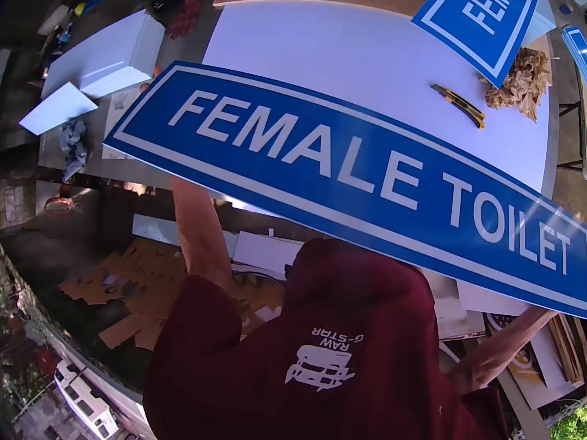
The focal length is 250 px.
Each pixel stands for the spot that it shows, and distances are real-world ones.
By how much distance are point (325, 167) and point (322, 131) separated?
5.6cm

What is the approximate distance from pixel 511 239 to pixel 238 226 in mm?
1360

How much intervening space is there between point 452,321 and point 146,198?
2.13 m

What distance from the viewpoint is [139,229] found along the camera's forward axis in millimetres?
1639

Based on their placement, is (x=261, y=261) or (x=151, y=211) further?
(x=151, y=211)

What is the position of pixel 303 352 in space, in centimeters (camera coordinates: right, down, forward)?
(0.8, 14.1, 23.7)

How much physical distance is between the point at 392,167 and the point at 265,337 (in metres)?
0.26

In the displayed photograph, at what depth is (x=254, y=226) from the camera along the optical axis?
1456 millimetres

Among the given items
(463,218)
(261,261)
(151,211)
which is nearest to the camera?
(463,218)

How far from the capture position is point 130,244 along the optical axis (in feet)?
5.30

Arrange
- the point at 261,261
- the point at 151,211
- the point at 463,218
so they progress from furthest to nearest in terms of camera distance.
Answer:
the point at 151,211, the point at 261,261, the point at 463,218

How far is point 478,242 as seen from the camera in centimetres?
24.8

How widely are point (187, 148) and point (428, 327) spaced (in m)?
0.41

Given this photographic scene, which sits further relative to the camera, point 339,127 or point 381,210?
point 339,127

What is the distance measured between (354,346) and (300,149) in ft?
0.78

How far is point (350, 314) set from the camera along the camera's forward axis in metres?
0.30

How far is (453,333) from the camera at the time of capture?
3.323 ft

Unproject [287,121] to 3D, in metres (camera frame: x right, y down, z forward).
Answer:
(-0.010, -0.129, 0.308)

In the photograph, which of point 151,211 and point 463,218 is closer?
point 463,218

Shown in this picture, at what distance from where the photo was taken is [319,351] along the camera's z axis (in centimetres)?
23.7

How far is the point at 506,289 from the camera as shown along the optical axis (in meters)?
0.22

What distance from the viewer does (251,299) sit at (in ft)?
4.10

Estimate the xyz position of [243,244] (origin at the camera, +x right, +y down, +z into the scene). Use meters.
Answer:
(-0.299, 0.145, 1.469)
